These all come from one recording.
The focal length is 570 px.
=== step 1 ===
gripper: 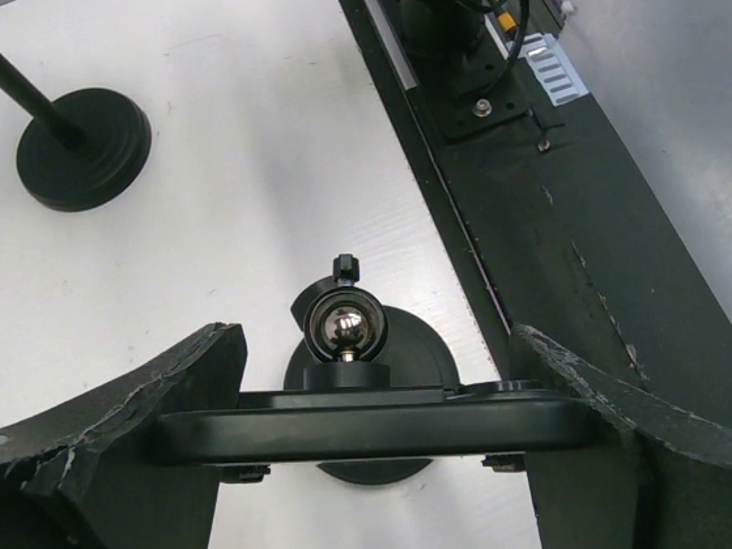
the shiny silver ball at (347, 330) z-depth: 18.2 centimetres
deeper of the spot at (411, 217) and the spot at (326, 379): The spot at (411, 217)
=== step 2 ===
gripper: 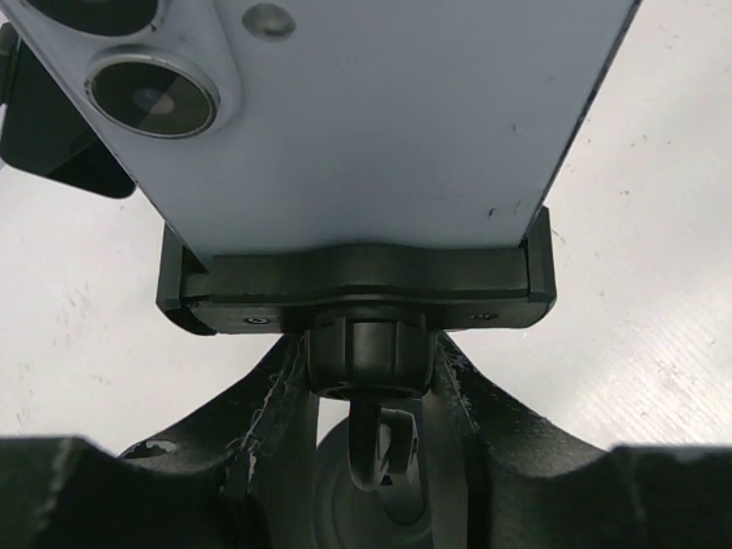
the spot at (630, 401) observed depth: 33.2 centimetres
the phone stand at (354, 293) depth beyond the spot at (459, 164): 2.2 centimetres
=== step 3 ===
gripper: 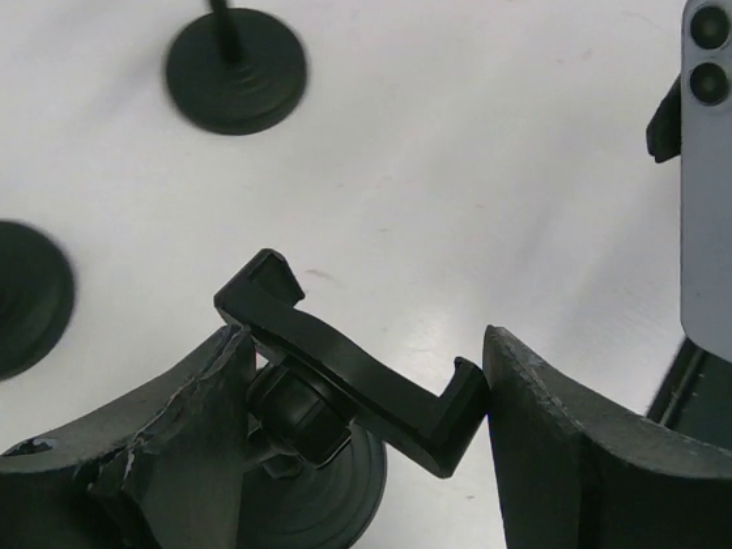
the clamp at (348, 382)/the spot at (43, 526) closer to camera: The spot at (43, 526)
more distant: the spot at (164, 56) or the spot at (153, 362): The spot at (164, 56)
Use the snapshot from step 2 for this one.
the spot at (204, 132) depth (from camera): 7.9 centimetres
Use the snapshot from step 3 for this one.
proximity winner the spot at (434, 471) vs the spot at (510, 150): The spot at (434, 471)
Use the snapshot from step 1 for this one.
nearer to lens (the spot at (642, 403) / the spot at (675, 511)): The spot at (675, 511)
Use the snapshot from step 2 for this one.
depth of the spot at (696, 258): 34.3 centimetres
